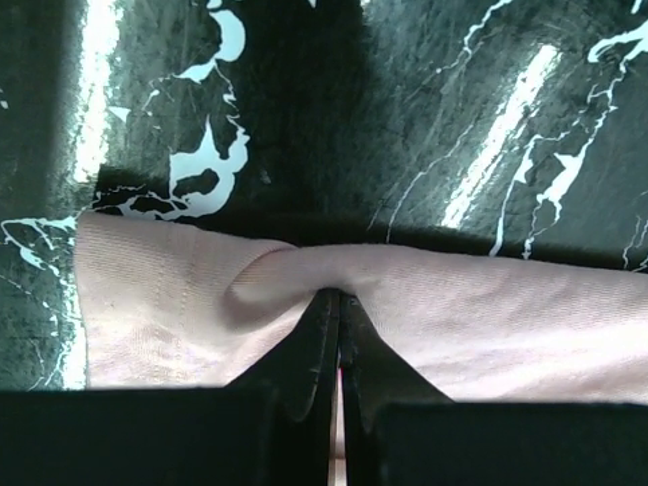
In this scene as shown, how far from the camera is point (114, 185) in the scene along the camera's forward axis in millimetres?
122

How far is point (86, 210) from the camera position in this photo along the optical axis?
126 millimetres

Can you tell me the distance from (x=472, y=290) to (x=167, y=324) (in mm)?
85

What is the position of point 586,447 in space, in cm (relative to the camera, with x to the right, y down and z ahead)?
(1.6, 1.3, 3.1)

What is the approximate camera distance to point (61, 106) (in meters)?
0.109

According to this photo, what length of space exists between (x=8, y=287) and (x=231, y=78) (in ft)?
0.274

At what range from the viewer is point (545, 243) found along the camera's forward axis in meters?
0.149

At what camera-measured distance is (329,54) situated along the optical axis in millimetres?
107

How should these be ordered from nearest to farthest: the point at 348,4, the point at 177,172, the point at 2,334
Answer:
the point at 348,4 < the point at 177,172 < the point at 2,334

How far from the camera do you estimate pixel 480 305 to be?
0.149 m

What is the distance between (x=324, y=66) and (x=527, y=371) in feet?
0.406

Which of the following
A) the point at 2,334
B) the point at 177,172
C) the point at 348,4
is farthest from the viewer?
the point at 2,334

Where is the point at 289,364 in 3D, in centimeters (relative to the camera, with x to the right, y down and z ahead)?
(-0.6, 2.1, 9.2)

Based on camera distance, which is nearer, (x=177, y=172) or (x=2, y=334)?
(x=177, y=172)

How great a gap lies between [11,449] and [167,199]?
0.098m

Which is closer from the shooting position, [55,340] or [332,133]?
[332,133]

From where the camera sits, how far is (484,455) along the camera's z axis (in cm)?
3.1

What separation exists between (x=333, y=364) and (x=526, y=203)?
74 millimetres

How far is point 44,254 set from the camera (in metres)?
0.133

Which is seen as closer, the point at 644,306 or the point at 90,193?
the point at 90,193

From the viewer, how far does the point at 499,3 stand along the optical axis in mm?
103

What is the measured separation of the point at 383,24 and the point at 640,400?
165mm

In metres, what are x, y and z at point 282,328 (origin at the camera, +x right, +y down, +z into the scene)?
(-0.012, 0.024, 0.148)
